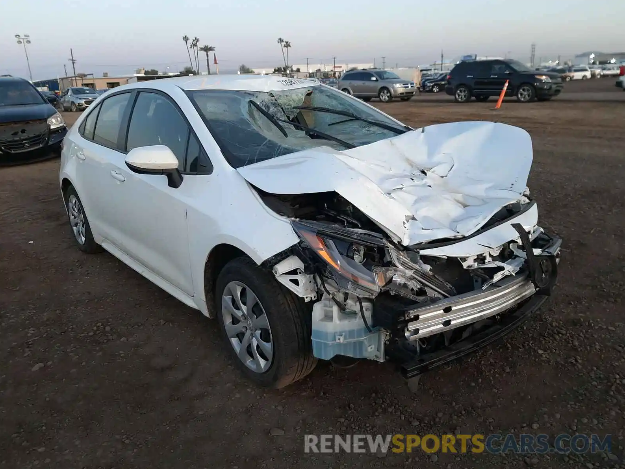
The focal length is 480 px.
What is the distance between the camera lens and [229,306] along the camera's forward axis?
2.96m

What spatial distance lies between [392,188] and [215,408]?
1.64 meters

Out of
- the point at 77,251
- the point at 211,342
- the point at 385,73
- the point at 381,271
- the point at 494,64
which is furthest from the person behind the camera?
the point at 385,73

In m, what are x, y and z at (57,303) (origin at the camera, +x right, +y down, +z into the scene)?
(-2.15, 0.58, 4.07)

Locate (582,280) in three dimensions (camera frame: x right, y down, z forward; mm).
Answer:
(2265, 383, 4029)

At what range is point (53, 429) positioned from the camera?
2.64 meters

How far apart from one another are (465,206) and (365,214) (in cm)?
74

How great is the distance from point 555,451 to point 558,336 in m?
1.09

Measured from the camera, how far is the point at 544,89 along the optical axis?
18.6 metres

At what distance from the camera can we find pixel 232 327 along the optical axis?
300 centimetres

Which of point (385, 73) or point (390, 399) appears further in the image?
point (385, 73)

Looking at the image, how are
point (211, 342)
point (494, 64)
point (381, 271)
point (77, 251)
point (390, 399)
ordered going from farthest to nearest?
point (494, 64), point (77, 251), point (211, 342), point (390, 399), point (381, 271)

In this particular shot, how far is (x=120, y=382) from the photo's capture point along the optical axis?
3.03 m

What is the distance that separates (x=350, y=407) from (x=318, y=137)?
6.47 ft

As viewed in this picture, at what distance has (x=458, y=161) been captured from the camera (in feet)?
11.2

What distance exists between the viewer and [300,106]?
13.0 ft

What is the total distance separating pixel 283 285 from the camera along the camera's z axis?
8.49 feet

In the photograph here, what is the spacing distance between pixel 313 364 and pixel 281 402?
313mm

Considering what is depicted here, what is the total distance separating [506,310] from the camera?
2755mm

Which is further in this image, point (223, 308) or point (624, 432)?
point (223, 308)

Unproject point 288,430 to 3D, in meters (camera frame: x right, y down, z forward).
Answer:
(-0.13, 1.05, 2.59)

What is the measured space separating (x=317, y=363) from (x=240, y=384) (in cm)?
54

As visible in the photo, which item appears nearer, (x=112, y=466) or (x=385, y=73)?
(x=112, y=466)
